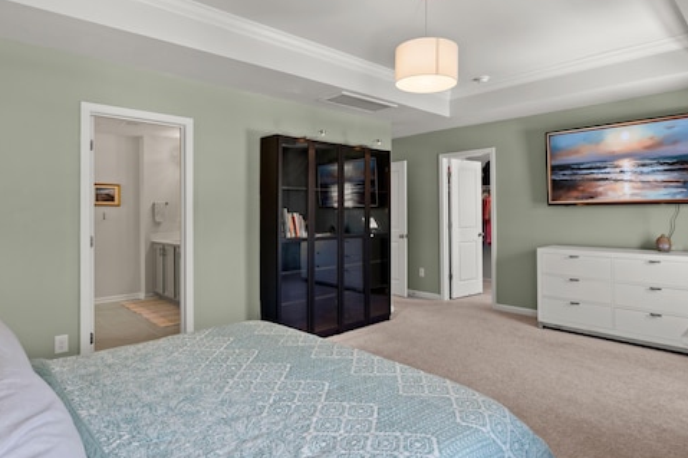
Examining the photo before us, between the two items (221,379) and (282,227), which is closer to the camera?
(221,379)

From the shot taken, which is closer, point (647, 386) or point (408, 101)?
point (647, 386)

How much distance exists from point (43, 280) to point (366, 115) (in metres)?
3.52

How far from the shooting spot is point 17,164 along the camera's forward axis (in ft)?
9.58

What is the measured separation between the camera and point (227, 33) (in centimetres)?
324

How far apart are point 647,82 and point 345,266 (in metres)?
3.25

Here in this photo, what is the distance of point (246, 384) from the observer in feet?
5.81

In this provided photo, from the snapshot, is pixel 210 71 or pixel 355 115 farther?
pixel 355 115

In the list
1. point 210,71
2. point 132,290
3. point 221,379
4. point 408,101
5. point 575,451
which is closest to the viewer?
point 221,379

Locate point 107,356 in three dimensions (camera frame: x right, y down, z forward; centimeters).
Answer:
(-111, 60, 211)

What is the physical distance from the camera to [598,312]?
431 cm

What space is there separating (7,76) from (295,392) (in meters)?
2.83

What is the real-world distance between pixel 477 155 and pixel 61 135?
15.1ft

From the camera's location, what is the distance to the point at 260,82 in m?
3.82

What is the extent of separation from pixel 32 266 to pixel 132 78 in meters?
1.55

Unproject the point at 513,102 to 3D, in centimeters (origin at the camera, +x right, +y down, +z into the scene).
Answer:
(182, -136, 477)

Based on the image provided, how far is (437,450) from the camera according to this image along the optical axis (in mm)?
1309

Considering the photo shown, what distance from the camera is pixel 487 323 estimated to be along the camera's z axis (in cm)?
489

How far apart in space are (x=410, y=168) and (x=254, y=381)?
5162mm

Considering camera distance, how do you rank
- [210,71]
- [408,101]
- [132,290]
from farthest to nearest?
[132,290] → [408,101] → [210,71]

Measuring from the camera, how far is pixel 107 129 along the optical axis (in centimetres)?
597

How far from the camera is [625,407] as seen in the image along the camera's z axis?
9.31ft

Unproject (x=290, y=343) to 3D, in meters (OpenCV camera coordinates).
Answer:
(-0.27, 0.58, 2.27)
